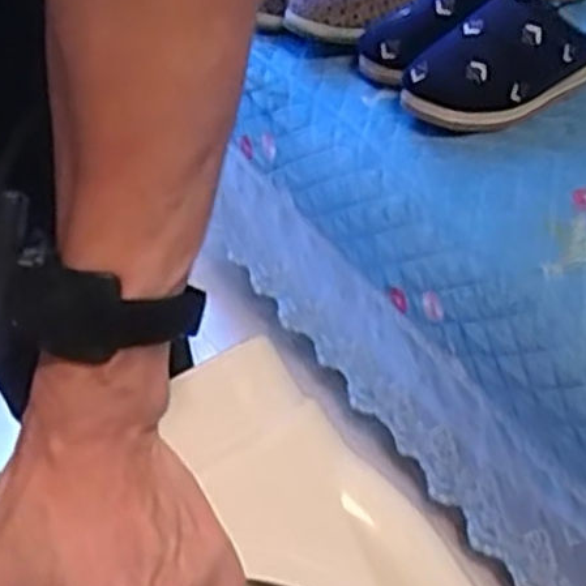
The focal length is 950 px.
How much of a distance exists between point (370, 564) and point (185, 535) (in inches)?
4.12

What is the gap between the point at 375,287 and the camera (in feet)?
3.376

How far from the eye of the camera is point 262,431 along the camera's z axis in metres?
0.483

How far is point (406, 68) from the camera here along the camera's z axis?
3.217 ft

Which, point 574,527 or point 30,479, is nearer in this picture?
point 30,479

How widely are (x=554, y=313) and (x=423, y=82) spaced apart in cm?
30.2

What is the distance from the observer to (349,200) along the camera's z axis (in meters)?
1.006

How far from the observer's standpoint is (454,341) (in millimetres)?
928

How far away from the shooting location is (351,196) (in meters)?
0.998

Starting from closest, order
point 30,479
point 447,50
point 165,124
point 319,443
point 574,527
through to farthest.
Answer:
point 165,124, point 30,479, point 319,443, point 574,527, point 447,50

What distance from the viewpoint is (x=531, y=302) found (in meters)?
0.808

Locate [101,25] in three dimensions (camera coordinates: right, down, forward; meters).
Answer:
(-0.069, -0.097, 0.347)

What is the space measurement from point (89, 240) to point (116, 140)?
42 millimetres

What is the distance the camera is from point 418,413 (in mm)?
1065

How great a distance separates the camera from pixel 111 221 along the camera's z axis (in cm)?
36.9

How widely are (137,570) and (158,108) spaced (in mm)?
185

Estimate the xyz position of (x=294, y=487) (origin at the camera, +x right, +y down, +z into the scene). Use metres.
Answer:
(0.001, 0.097, 0.484)

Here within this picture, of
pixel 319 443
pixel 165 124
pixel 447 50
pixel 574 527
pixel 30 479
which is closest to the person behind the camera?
pixel 165 124

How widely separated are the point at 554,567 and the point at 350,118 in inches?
20.09

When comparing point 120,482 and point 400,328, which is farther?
point 400,328

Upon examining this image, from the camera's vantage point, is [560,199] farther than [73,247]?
Yes

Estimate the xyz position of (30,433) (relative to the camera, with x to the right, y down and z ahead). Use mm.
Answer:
(-105, 56, 396)

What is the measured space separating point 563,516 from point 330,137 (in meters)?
0.460
